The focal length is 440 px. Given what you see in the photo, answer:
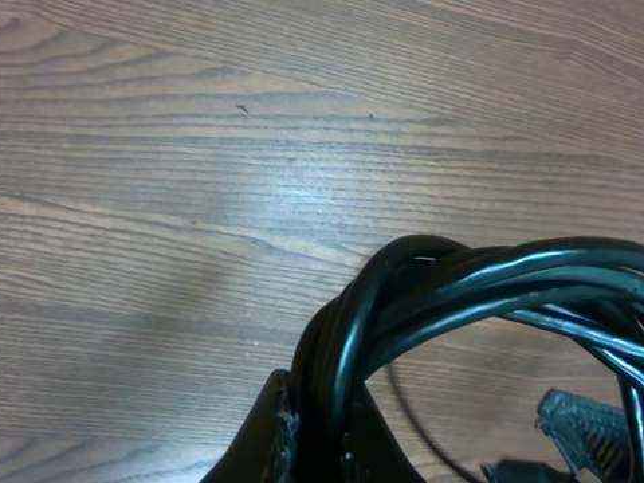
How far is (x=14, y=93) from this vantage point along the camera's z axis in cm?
29.8

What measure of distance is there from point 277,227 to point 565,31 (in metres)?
0.326

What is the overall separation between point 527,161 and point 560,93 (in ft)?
0.244

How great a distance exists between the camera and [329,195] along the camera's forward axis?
347 mm

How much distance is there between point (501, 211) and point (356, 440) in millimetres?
356

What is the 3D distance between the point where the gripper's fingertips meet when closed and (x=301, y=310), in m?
0.246

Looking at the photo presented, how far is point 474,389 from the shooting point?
0.373 meters

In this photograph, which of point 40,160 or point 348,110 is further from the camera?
point 348,110

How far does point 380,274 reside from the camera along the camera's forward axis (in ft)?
0.302

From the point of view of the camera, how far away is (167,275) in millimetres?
318

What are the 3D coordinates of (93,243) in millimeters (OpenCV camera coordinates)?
(-162, 1, 307)

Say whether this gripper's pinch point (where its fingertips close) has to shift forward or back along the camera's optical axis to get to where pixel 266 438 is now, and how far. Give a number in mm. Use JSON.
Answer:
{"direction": "back", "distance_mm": 31}

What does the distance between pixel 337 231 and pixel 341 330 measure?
265 millimetres

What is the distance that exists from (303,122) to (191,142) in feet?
0.287

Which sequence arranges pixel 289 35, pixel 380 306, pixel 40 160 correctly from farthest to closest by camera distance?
pixel 289 35 > pixel 40 160 > pixel 380 306

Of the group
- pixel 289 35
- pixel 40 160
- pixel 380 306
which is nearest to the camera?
pixel 380 306

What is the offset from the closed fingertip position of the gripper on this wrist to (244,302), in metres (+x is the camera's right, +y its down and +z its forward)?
(-0.058, 0.012, 0.235)

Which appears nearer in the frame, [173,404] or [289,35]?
[173,404]

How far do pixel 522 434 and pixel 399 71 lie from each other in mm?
334

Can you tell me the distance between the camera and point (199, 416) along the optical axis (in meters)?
0.322

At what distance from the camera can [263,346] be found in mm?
333

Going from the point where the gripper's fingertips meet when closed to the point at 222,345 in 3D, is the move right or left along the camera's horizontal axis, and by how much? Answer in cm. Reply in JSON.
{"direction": "left", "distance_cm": 7.4}

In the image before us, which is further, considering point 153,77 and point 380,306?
point 153,77

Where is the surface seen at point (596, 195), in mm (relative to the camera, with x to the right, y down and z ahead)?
(258, -43, 406)

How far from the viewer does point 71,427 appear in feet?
0.992

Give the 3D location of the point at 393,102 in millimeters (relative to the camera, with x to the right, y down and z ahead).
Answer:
(59, -115, 361)

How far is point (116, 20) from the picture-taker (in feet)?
1.028
